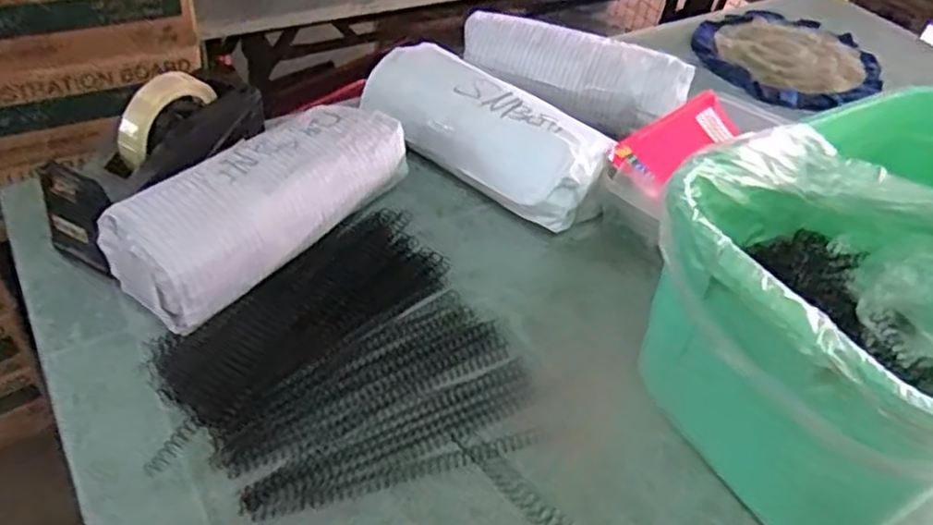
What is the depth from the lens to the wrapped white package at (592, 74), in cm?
81.9
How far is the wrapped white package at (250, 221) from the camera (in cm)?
64.2
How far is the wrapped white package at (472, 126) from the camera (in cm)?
74.7
